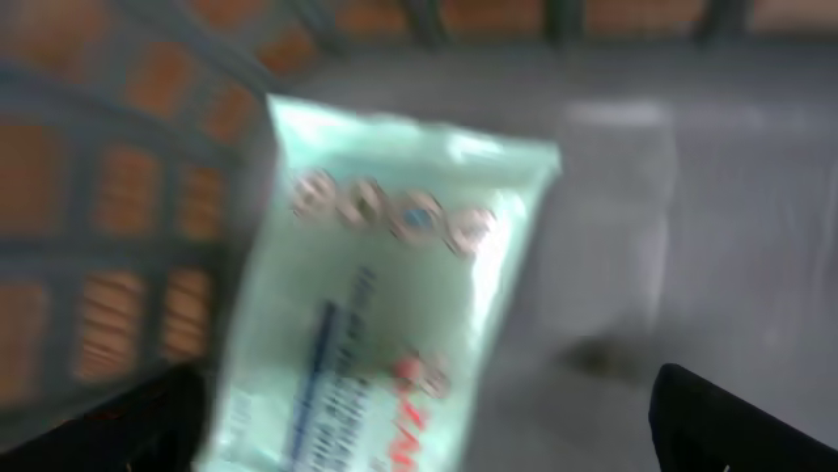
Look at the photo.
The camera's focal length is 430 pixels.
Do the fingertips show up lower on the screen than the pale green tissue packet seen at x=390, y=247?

Yes.

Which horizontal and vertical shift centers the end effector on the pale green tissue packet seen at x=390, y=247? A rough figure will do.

Translate 0.01 metres left and 0.02 metres up.

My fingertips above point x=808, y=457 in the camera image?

Yes.

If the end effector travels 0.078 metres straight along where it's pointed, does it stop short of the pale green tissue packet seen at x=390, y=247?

No.

